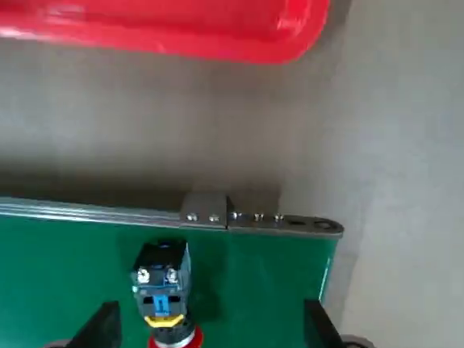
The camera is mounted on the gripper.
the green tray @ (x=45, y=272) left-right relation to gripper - Left.
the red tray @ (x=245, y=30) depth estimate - 22.8cm.
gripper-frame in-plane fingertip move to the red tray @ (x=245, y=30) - Right by 1.8cm, up by 16.5cm.
